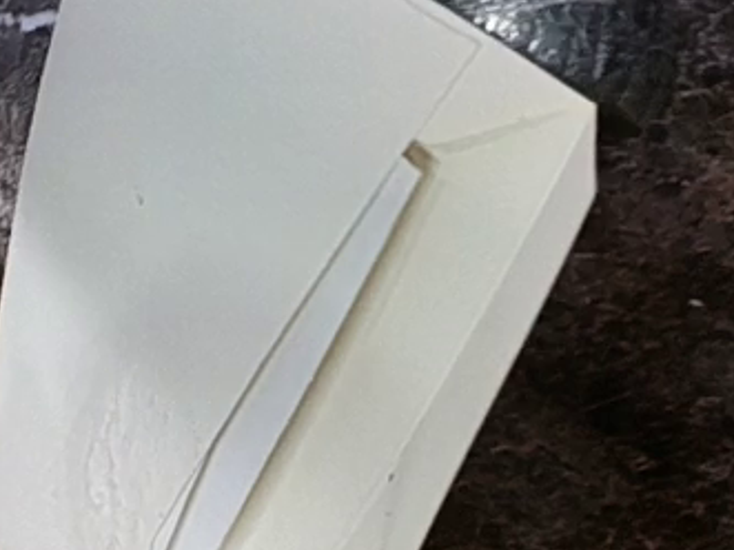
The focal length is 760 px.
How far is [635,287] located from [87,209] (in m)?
0.137

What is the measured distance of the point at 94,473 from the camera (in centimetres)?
19.1

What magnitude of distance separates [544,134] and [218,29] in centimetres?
8.0

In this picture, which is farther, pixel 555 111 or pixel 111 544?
pixel 111 544

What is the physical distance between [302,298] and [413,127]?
0.040 meters

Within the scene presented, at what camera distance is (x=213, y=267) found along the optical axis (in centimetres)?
16.3

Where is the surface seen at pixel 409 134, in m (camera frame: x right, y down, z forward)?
(0.007, -0.025, 0.133)

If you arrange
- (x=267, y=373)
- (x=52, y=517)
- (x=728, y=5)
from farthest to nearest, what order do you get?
1. (x=52, y=517)
2. (x=267, y=373)
3. (x=728, y=5)

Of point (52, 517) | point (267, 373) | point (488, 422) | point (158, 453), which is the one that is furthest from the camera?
point (52, 517)

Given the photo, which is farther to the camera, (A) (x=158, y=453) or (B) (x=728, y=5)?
(A) (x=158, y=453)

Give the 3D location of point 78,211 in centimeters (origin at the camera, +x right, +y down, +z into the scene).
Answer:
(-7.6, -1.6, 19.0)

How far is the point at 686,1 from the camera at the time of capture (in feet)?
0.362

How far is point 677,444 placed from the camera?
0.378 ft

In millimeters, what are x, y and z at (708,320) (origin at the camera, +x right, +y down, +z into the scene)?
(54, 8, 112)

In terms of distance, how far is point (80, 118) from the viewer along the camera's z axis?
18.9 centimetres

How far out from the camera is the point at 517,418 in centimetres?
13.0

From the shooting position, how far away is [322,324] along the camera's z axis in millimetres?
144

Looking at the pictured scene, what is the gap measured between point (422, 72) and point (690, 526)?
0.301 feet

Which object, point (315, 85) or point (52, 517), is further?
point (52, 517)

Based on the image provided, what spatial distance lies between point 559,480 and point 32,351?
153mm

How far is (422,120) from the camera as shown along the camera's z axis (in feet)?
0.432

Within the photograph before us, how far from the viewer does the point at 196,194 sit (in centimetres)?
16.5

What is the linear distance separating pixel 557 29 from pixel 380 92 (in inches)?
1.35
